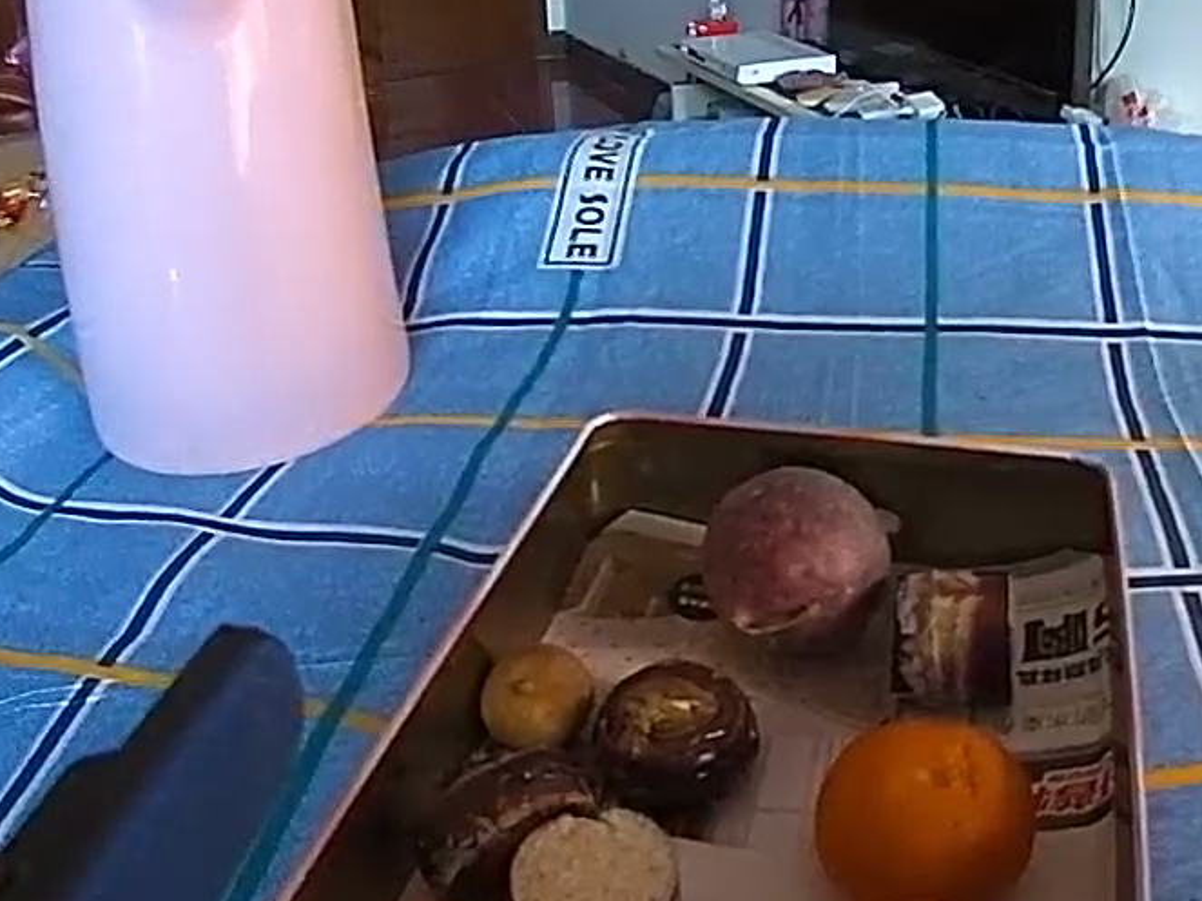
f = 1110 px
Which would a vertical shutter slit moving right-to-left across the frame expose last, the purple passion fruit near column 794, row 544 or the tall pink kettle?
A) the tall pink kettle
B) the purple passion fruit
A) the tall pink kettle
Is the tall pink kettle more likely than the purple passion fruit near column 794, row 544 to fit entirely within the robot hand?
A) no
B) yes
A) no
A case fits the tall pink kettle snugly. Would there be room to spare if the purple passion fruit near column 794, row 544 were put in it instead?
A) no
B) yes
B) yes
If a line-scan sensor read this frame column by column starting from the right edge, which would it capture first, the purple passion fruit near column 794, row 544 or the tall pink kettle?
A) the tall pink kettle
B) the purple passion fruit
B) the purple passion fruit
Scrolling through this picture from its upper end, which of the tall pink kettle or the purple passion fruit near column 794, row 544 do you come across first?
A) the purple passion fruit
B) the tall pink kettle
B) the tall pink kettle
